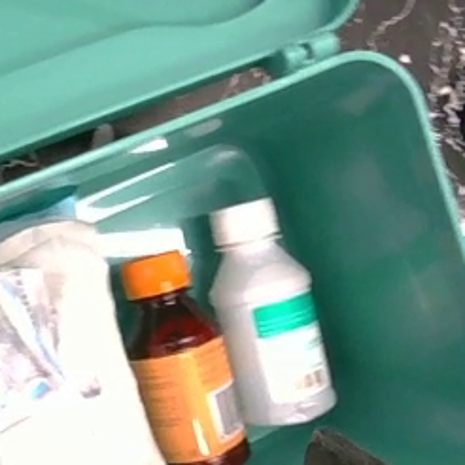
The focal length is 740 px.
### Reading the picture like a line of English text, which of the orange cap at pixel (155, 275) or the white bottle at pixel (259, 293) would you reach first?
the orange cap

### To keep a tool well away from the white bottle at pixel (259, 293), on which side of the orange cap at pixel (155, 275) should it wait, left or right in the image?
left

